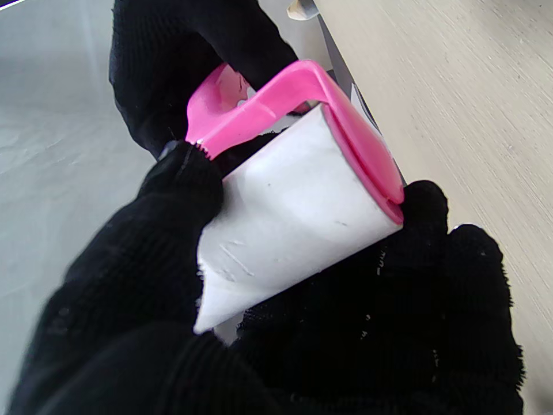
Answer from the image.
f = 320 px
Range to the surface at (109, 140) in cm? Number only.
71.2
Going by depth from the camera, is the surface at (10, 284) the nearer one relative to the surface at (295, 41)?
Yes
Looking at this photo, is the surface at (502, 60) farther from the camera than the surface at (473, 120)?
No
